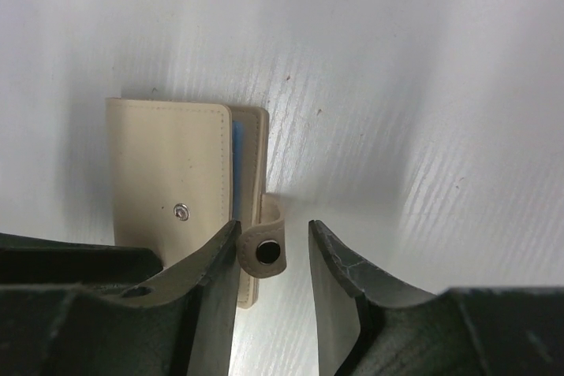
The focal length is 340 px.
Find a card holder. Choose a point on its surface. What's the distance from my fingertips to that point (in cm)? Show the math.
Where the fingertips would meet: pixel (273, 226), depth ≈ 15.0 cm
Card holder: pixel (187, 147), depth ≈ 16.1 cm
Forward = object depth - fingertip depth = 16.1 - 15.0 = 1.1 cm
Right of the fingertips ≈ -4.1 cm
Down from the fingertips ≈ -3.6 cm
Total distance = √(forward² + right² + down²) = √(1.1² + (-4.1)² + (-3.6)²) = 5.6 cm
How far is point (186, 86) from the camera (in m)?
0.168
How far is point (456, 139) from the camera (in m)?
0.140
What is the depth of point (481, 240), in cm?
14.5
